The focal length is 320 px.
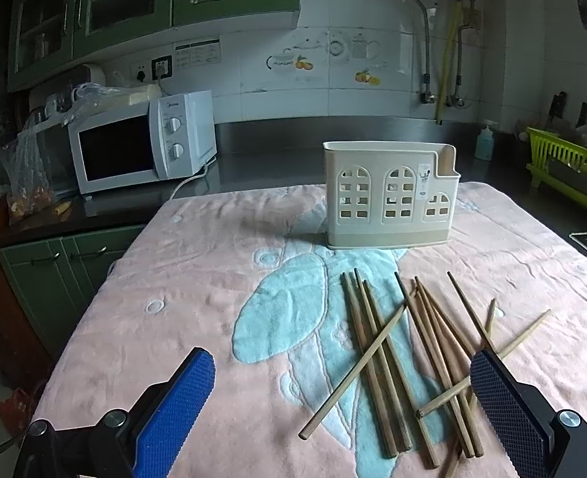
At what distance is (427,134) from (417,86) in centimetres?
20.9

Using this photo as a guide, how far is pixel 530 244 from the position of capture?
16.71 inches

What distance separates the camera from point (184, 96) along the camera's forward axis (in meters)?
0.777

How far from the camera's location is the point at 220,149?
1.187 metres

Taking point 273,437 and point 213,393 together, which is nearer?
point 273,437

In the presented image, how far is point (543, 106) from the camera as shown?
3.062 ft

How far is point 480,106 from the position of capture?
110.6cm

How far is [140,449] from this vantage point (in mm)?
60

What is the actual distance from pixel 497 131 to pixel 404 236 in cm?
93.0

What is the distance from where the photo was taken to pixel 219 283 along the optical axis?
394 mm

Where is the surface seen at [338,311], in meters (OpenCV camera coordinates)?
(0.048, 0.078, 0.338)

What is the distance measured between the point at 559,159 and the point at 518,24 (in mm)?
674

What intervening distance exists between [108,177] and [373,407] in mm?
978

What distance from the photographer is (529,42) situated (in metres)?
0.830

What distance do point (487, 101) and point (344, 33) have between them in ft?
2.110

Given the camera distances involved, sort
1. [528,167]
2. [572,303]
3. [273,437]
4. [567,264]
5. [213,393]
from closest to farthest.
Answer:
[273,437], [213,393], [572,303], [567,264], [528,167]

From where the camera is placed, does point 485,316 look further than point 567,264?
No

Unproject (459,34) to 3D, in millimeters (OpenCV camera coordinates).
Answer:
(630, -857, 968)

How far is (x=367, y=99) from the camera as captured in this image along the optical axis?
1137 millimetres

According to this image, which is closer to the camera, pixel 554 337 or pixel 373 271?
pixel 554 337

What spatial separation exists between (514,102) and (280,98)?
0.930m

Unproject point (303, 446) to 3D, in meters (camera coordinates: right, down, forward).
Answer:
(0.002, 0.153, 0.201)

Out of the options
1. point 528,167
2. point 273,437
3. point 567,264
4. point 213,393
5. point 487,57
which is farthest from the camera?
point 487,57
